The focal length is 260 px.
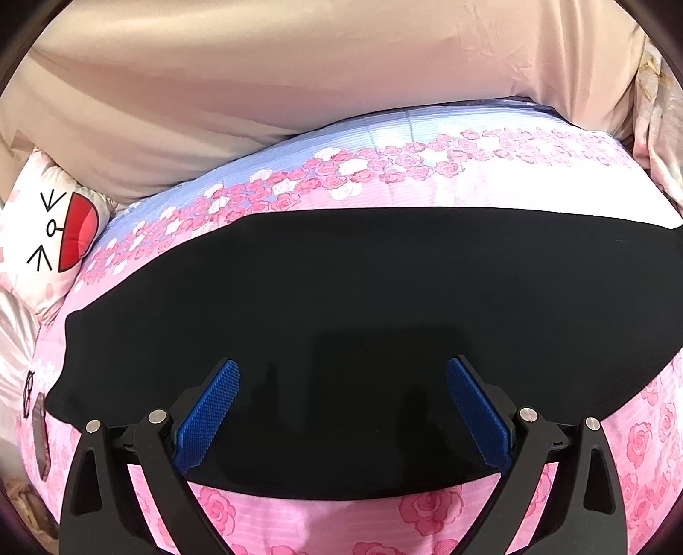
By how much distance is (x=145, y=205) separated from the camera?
446mm

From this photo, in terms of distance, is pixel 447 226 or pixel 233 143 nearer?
pixel 447 226

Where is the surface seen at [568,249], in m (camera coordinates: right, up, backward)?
(0.188, 0.031, -0.159)

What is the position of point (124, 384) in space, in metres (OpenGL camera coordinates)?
(-0.198, -0.089, -0.167)

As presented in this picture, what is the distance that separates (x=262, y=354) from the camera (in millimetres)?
165

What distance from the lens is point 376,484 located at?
4.30 inches

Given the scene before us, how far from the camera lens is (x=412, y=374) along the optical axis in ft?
0.459

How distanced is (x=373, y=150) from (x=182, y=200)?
0.336 m

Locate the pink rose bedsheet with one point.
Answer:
(427, 516)

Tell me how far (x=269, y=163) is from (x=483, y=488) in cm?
45.3

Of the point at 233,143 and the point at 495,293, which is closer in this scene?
the point at 495,293

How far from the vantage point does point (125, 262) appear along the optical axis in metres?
0.329

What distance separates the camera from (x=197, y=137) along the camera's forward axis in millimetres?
349

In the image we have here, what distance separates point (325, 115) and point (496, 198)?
11.13 inches

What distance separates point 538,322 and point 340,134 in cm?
37.3

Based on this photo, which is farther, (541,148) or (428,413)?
(541,148)

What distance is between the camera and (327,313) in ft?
0.569

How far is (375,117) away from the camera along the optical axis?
0.364 meters
